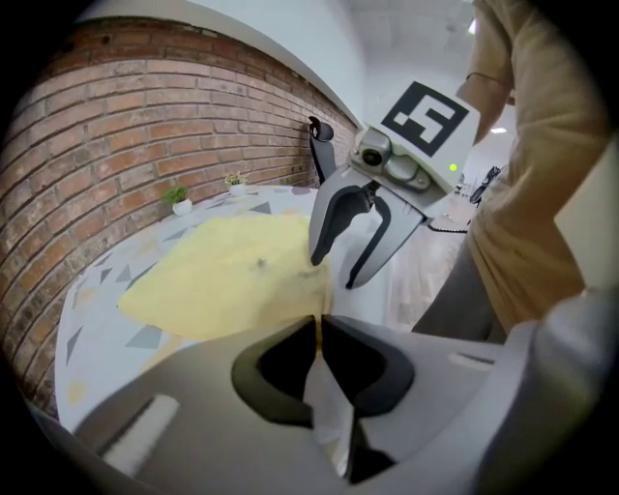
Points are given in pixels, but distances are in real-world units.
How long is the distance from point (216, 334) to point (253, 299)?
5.6 centimetres

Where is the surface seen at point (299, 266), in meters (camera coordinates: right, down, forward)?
(-0.016, 0.027, 0.184)

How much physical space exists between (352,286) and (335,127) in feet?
5.91

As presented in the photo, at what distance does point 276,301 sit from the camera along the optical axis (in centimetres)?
14.6

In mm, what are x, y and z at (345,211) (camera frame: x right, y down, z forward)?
(37, -38, 154)

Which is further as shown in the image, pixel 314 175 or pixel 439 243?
pixel 439 243

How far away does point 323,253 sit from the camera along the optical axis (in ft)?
0.49

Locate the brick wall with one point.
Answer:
(146, 116)

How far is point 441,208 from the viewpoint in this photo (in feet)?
0.32

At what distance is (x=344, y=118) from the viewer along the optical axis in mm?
1487

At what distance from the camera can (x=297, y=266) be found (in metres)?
0.18

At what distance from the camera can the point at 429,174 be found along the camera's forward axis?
0.09 m

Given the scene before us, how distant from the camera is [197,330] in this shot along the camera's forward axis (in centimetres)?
12.1

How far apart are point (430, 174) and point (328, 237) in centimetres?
10.8

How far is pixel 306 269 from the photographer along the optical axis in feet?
0.59

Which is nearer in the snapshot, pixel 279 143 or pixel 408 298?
pixel 279 143

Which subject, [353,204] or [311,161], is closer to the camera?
[353,204]

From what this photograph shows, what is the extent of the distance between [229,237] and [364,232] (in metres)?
0.24
